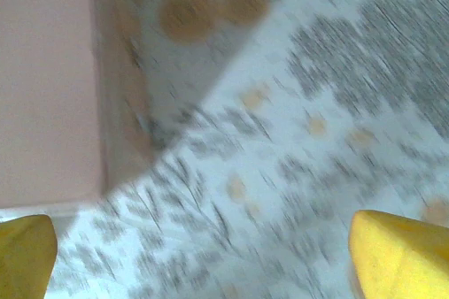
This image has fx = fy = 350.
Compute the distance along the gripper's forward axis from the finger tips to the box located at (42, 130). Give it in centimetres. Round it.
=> 8 cm
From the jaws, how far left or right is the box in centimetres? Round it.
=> 8 cm left
